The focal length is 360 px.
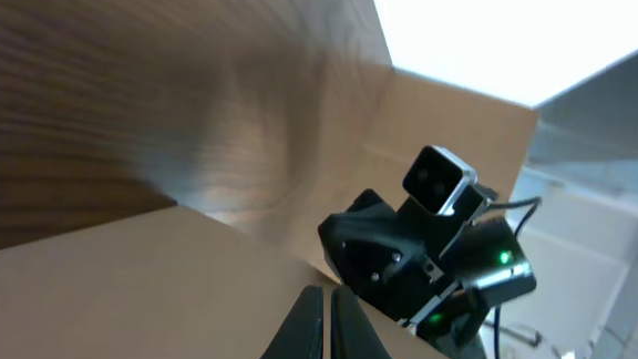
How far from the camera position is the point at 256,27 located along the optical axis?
11.50 inches

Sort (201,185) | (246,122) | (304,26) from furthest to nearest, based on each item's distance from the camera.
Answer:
1. (304,26)
2. (246,122)
3. (201,185)

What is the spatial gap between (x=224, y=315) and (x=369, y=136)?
788 millimetres

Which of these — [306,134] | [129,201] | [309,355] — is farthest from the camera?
[306,134]

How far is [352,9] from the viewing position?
49.2 cm

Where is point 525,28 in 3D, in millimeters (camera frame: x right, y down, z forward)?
(297, -218, 505)

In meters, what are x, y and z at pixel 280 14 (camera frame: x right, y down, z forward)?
(-0.034, -0.147, 0.320)

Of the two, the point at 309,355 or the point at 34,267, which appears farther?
the point at 34,267

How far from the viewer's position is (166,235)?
229 millimetres

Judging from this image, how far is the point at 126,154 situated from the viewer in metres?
0.22

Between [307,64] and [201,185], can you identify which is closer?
[201,185]

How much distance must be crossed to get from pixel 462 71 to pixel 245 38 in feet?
2.04

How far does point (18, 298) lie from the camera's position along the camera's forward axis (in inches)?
5.56

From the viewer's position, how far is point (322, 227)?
0.22 meters

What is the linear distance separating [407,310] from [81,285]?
0.20m

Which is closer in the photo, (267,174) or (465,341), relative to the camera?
(465,341)

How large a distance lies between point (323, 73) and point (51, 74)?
1.171 ft

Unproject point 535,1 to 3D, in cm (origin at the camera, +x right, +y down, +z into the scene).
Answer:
(26.9, -22.1, 43.5)

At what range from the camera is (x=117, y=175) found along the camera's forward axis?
217 mm

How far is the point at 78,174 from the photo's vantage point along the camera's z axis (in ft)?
0.63

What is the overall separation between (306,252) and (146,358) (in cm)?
64.7

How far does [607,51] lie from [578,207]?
126.5 cm

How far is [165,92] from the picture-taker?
22.7cm
